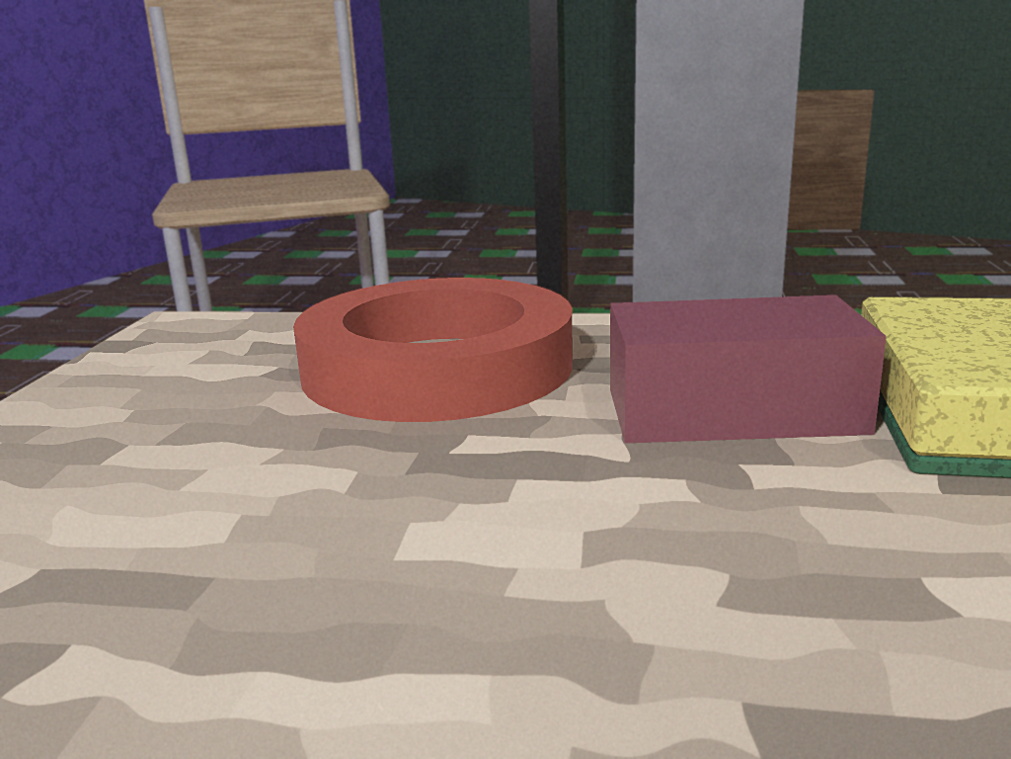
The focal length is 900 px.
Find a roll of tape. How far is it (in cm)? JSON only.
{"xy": [435, 368], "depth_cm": 32.3}
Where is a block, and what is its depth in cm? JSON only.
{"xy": [743, 369], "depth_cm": 29.7}
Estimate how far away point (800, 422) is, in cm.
30.4
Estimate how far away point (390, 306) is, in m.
0.406
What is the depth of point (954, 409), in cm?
26.8
